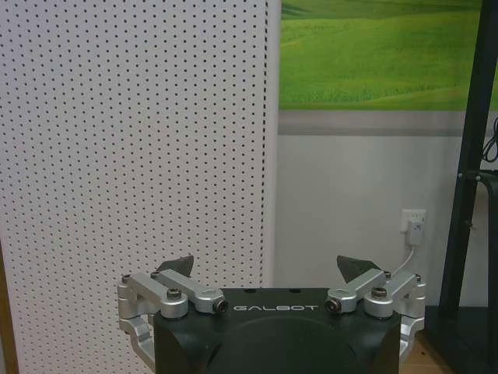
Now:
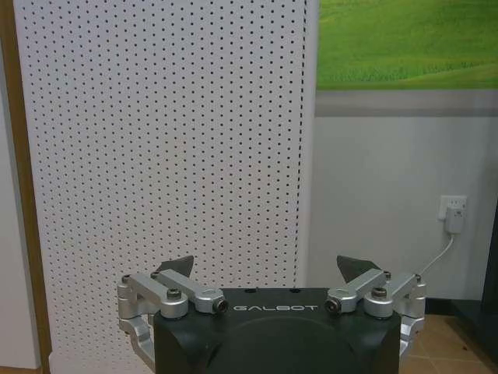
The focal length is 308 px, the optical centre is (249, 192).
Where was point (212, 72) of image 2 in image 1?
[175, 113]
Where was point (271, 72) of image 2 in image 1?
[232, 113]
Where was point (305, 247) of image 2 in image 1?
[268, 276]
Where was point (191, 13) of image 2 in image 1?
[154, 55]
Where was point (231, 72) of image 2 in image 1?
[194, 113]
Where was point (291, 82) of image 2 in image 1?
[252, 122]
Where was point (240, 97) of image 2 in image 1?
[203, 136]
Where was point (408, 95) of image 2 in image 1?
[372, 115]
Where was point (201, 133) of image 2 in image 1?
[165, 171]
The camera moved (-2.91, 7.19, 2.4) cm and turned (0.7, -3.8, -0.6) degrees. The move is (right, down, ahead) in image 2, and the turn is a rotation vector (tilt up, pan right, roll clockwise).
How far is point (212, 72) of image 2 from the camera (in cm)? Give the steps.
In image 1: (175, 113)
Lens distortion: small
Corrected for the turn = (175, 113) rotated by (-0.7, 3.8, 0.6) degrees = (197, 117)
Disparity in y = 117 - 72 = 45 px
Pixels from centre = 117 - 192 = -75 px
Depth = (focal length * move down - pixels from centre * move ahead) / disparity = (308 * 7.19 - (-75) * 2.4) / 45 = (2214.52 - (-180)) / 45 = 2394.52 / 45 = 53.2 cm
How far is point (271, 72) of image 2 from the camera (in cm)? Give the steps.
In image 1: (232, 113)
Lens distortion: small
Corrected for the turn = (232, 113) rotated by (-0.7, 3.8, 0.6) degrees = (253, 117)
Disparity in y = 117 - 72 = 45 px
Pixels from centre = 117 - 192 = -75 px
Depth = (focal length * move down - pixels from centre * move ahead) / disparity = (308 * 7.19 - (-75) * 2.4) / 45 = (2214.52 - (-180)) / 45 = 2394.52 / 45 = 53.2 cm
